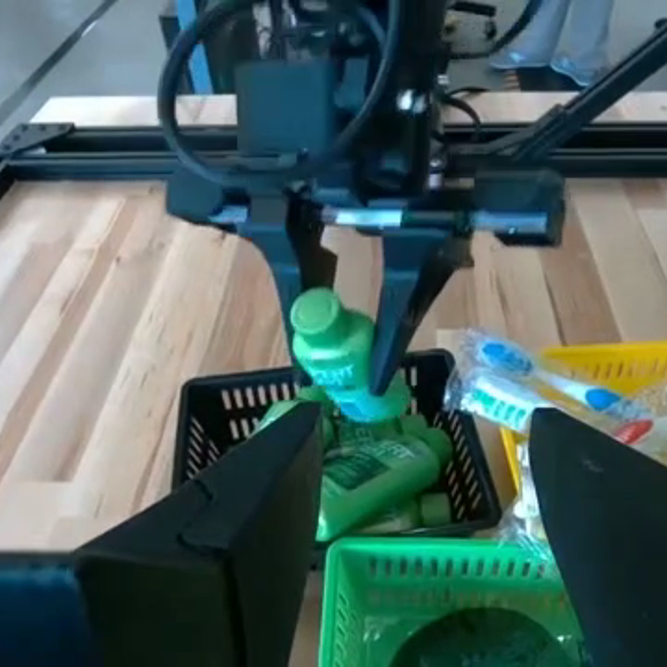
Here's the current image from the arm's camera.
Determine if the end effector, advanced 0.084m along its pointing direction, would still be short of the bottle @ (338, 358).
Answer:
Yes
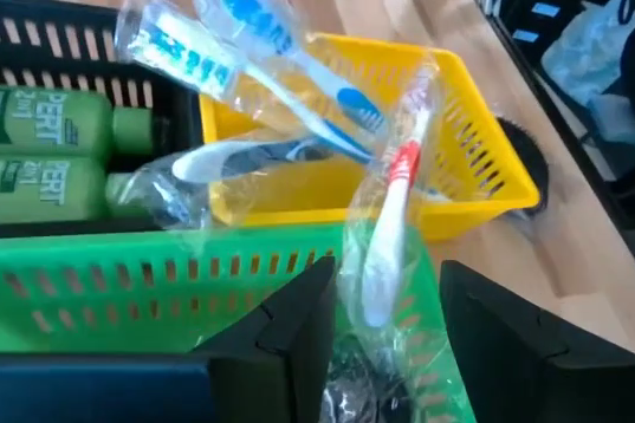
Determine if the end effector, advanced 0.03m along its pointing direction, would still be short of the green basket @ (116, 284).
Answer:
No
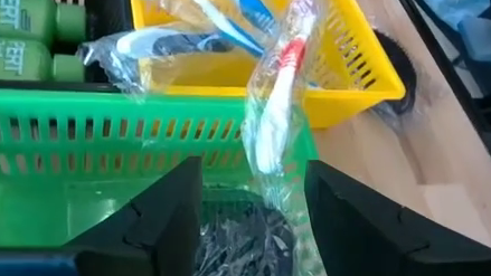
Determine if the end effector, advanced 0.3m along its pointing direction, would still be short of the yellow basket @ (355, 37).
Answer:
No
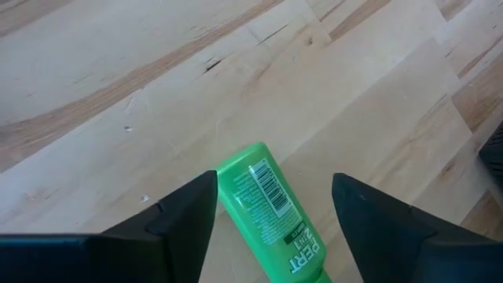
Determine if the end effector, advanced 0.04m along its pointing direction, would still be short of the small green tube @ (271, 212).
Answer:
No
